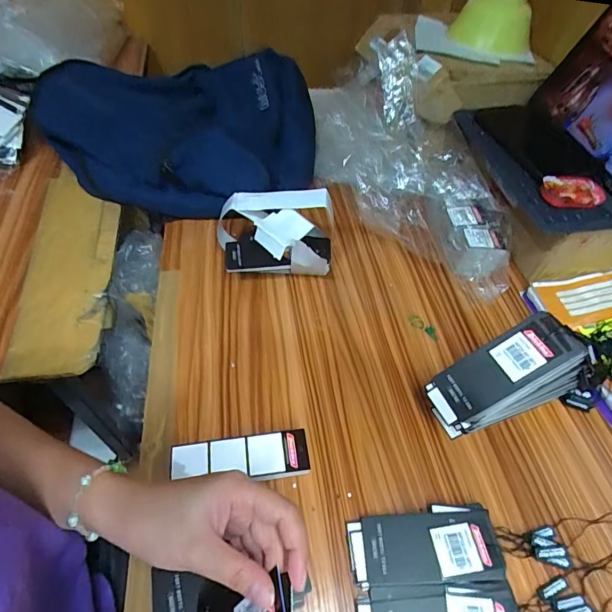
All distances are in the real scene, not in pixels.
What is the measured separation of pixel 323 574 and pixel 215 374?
0.213 metres

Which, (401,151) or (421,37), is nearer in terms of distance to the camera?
(401,151)

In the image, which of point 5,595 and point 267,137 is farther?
point 267,137

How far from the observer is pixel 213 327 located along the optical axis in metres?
0.476

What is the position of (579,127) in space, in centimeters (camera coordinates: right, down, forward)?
(36.5, -23.9, 54.8)

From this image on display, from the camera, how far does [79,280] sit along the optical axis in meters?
0.506

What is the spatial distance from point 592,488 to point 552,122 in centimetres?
48.0

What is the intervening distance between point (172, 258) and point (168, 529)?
37.5 cm

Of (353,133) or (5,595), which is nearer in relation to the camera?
(5,595)

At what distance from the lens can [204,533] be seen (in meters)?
0.242

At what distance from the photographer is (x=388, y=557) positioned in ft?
1.106

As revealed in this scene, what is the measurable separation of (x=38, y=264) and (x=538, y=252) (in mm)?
631

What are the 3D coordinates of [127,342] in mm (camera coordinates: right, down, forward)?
(-262, 53, 601)

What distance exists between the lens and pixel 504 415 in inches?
15.95

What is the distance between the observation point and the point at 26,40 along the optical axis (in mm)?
720

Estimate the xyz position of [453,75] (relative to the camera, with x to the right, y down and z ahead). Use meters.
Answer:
(0.213, -0.332, 0.592)

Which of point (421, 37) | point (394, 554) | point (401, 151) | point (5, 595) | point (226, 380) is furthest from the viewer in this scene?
point (421, 37)

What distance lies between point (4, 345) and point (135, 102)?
42.9 centimetres

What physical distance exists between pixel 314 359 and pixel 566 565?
286mm

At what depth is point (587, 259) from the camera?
0.517 meters

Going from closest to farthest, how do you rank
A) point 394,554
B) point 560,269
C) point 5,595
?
1. point 5,595
2. point 394,554
3. point 560,269

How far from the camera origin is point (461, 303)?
0.528 metres

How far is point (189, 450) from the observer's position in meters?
0.366
